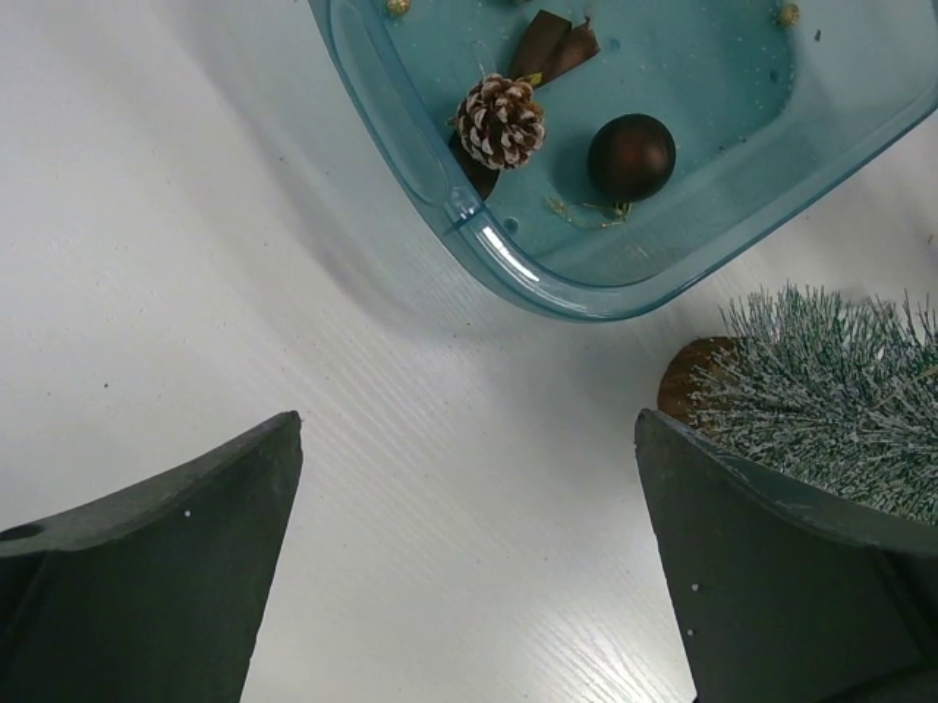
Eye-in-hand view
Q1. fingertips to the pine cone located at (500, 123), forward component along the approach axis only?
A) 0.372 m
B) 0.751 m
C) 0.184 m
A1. C

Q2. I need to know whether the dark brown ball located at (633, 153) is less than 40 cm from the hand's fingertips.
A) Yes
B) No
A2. A

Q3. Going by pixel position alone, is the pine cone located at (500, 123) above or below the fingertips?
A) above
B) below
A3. A

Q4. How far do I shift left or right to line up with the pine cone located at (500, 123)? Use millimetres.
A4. 15 mm right

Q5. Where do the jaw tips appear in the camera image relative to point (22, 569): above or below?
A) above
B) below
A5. A

